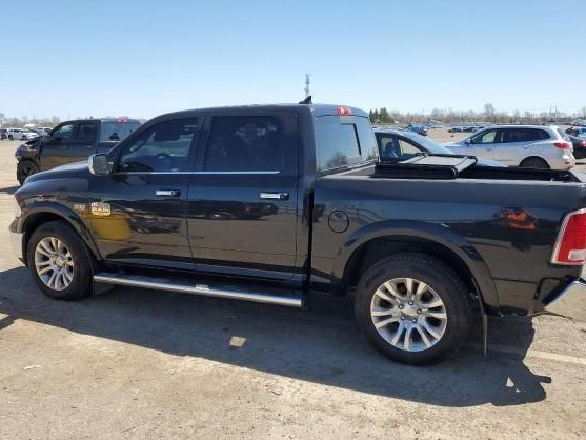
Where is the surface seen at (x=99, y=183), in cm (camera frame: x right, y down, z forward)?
(-187, -35, 479)

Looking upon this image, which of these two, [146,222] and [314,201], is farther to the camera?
[146,222]

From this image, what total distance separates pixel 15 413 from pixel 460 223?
125 inches

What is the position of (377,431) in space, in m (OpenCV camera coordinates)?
(0.50, 1.25, 2.90)

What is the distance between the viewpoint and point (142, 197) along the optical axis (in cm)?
454

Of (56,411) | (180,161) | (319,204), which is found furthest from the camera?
(180,161)

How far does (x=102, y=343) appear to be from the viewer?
13.7ft

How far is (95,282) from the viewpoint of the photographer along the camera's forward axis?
5.07 m

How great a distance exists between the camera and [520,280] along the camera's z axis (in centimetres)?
327

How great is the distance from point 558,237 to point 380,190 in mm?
1217

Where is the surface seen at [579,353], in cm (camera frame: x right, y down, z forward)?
(224, 104, 377)

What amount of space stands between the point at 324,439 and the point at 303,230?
1.58 m

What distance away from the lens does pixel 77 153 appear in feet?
39.2

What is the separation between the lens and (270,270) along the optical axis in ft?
13.5

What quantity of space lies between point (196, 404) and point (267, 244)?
1.36 m

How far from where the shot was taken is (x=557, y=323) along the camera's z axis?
4333 mm

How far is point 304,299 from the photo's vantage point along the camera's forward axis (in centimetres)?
395

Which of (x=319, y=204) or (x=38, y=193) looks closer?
(x=319, y=204)

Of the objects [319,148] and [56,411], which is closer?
[56,411]

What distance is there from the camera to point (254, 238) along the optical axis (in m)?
4.08

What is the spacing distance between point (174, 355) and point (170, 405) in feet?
2.47

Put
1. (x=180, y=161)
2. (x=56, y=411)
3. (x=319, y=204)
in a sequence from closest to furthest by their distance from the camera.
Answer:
(x=56, y=411), (x=319, y=204), (x=180, y=161)

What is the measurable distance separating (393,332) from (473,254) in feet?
2.88
